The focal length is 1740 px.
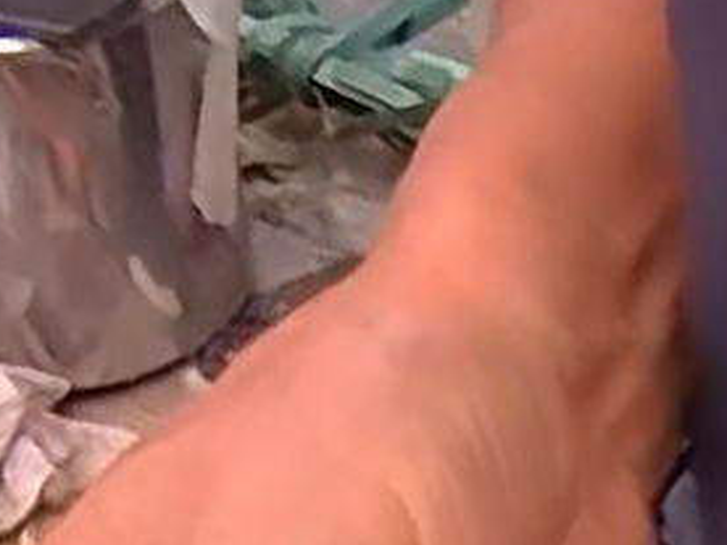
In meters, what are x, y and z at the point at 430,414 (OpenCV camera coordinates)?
(0.008, 0.017, 0.212)

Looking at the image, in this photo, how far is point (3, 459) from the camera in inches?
40.49

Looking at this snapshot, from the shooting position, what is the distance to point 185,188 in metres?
1.074

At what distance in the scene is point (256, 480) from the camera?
207 mm

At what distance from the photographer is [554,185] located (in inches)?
10.56

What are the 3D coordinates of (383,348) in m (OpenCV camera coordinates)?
(0.002, 0.009, 0.218)

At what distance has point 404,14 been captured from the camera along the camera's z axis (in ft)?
3.993

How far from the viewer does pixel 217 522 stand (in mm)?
202

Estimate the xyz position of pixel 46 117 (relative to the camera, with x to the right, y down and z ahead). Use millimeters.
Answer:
(-204, -100, 1106)

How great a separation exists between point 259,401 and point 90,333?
3.131ft

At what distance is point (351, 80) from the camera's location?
4.089 ft

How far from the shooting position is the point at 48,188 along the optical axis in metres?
1.132

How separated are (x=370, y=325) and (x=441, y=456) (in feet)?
0.072

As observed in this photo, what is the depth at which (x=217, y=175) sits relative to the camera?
3.560ft
